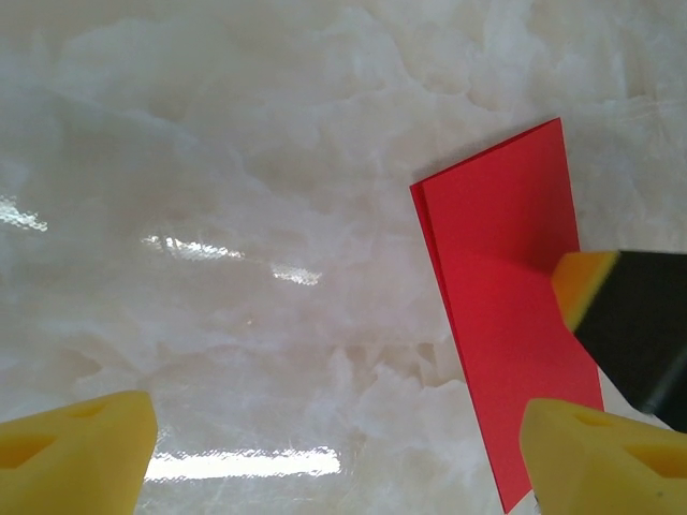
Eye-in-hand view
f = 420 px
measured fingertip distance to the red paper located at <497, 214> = 5.6 inches
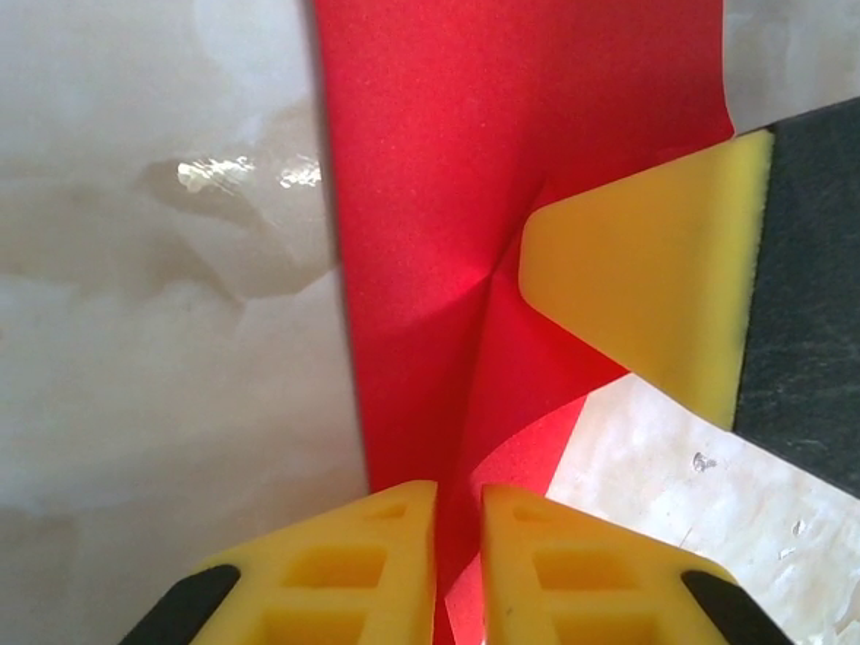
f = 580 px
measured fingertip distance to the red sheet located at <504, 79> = 2.8 inches
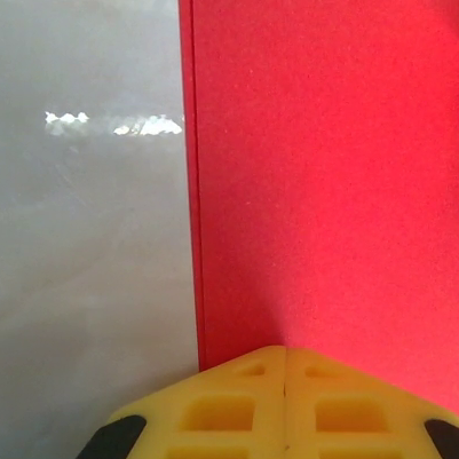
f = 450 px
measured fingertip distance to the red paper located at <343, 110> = 2.1 inches
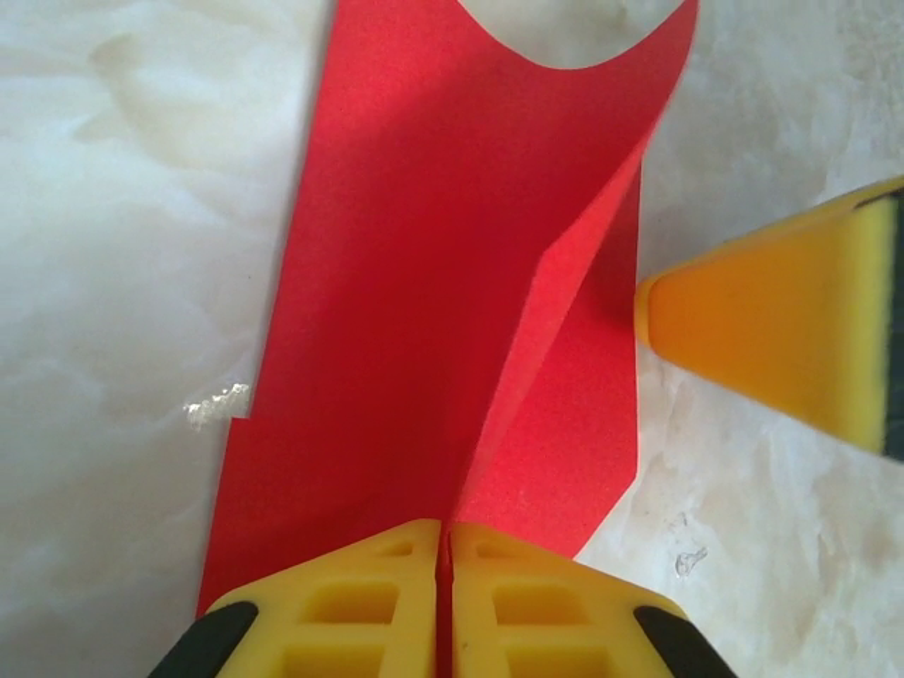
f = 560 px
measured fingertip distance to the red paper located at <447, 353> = 1.5 inches
